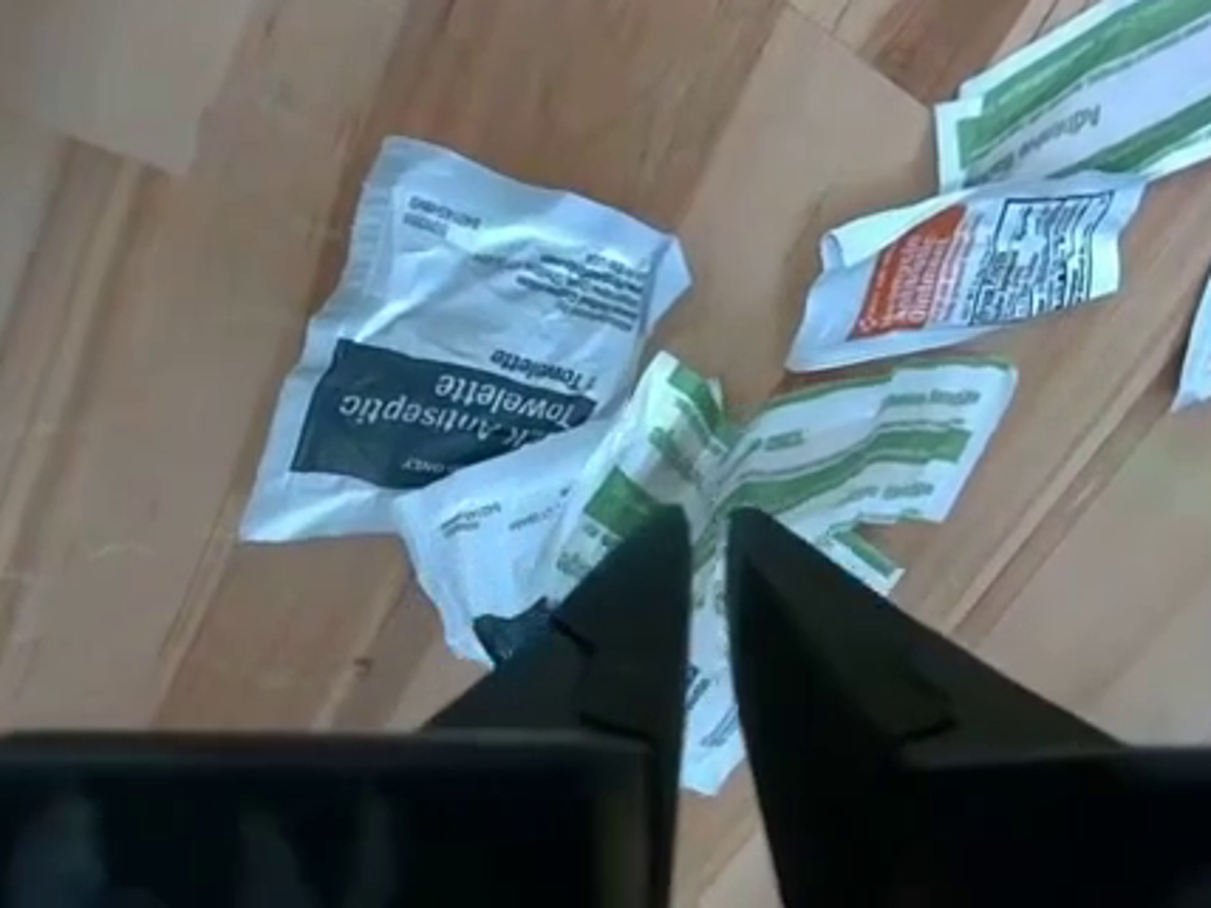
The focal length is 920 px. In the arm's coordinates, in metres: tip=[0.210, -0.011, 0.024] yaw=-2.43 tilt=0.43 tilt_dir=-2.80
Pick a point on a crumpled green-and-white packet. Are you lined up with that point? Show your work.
Crumpled green-and-white packet: pixel (810, 456)
Going straight down, the gripper lands at: (633, 463)
Offset right in the picture ≈ 0.035 m
Offset up in the picture ≈ -0.010 m
Picture right, in the arm's axes = (cos(yaw), sin(yaw)) = (cos(-2.43), sin(-2.43)) = (-0.757, -0.653)
Picture up, in the arm's axes = (-sin(yaw), cos(yaw)) = (0.653, -0.757)
Move = offset right * picture right + offset up * picture up = 0.035 * (-0.757, -0.653) + (-0.010) * (0.653, -0.757) = (-0.033, -0.015) m
Target = tip + move = (0.210, -0.011) + (-0.033, -0.015) = (0.177, -0.026) m
Length of the move = sqrt((-0.033)^2 + (-0.015)^2) = 0.036 m
Lined up (within 0.02 m)? 0.036 >= 0.02, so no
